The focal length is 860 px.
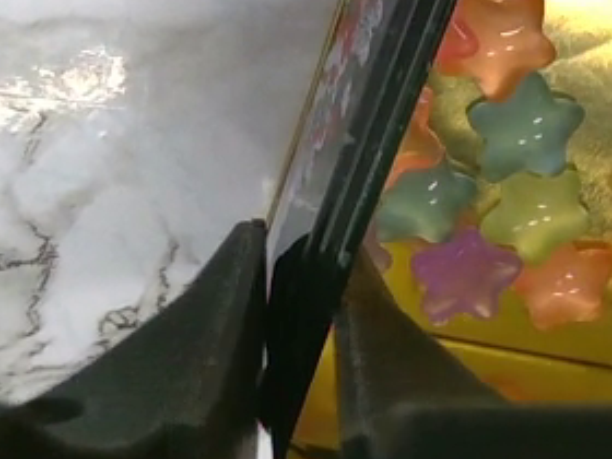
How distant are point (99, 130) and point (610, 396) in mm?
119

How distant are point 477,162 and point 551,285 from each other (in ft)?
0.108

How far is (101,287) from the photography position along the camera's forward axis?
0.574 ft

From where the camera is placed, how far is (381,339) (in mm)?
96

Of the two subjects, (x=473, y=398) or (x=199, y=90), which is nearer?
(x=473, y=398)

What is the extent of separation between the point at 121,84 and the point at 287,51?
0.030m

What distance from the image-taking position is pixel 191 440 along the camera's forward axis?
0.072 metres

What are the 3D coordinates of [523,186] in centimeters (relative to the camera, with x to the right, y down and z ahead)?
(4.0, -0.8, 15.7)

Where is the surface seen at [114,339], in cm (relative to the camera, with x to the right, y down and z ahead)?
(-3.9, 2.2, 18.2)

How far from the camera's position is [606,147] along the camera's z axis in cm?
15.6

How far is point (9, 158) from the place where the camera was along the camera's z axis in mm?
158

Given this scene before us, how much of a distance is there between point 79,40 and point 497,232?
0.272ft

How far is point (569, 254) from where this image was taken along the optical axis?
166mm

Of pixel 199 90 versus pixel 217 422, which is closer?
pixel 217 422

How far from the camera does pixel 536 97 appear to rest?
14.9 centimetres

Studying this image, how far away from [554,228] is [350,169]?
0.241ft

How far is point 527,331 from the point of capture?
175mm

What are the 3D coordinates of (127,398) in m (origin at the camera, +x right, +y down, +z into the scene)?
(-0.016, 0.015, 0.082)

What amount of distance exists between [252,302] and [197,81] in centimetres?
5.5

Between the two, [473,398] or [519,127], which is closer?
[473,398]

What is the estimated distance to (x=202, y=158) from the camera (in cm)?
16.1
